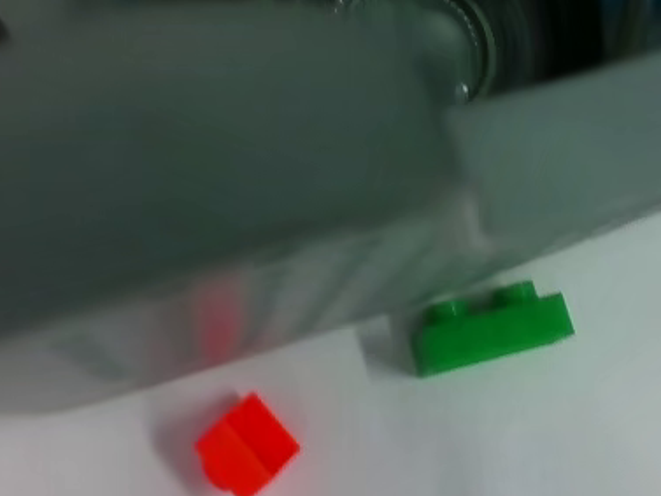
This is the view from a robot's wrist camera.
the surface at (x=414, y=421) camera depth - 231 millimetres.
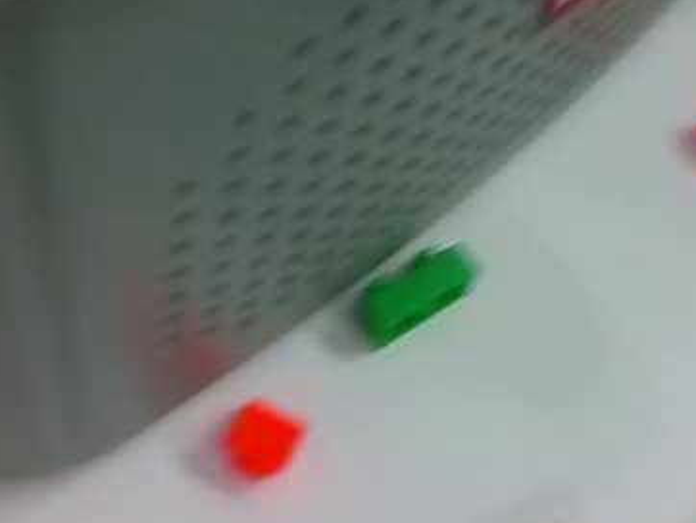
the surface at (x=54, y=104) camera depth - 132 millimetres.
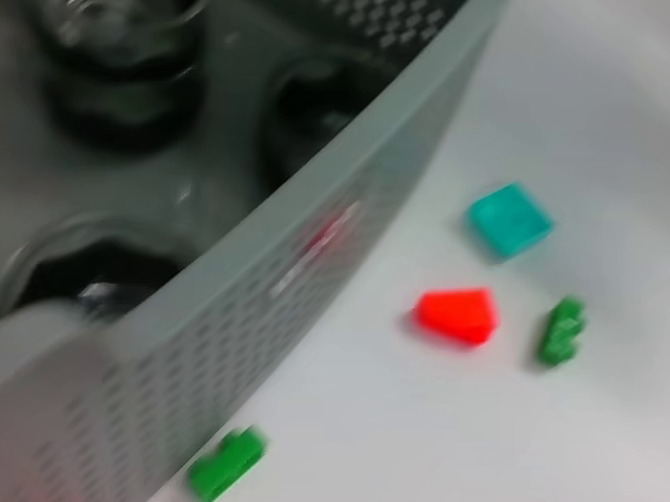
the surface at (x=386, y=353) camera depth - 374 millimetres.
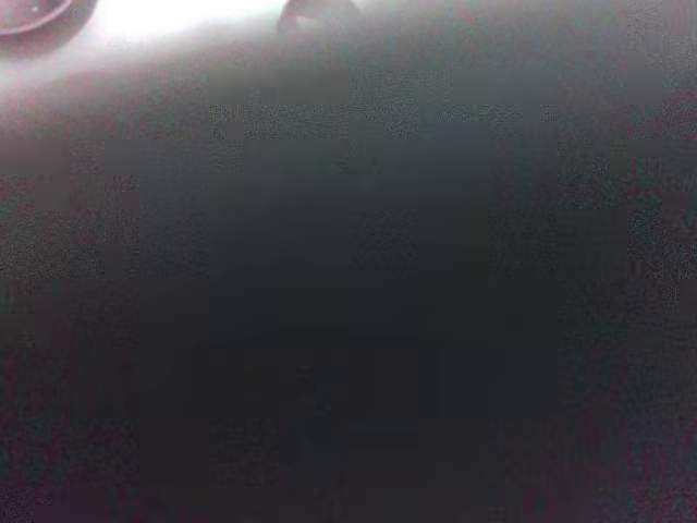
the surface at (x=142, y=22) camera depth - 204 millimetres.
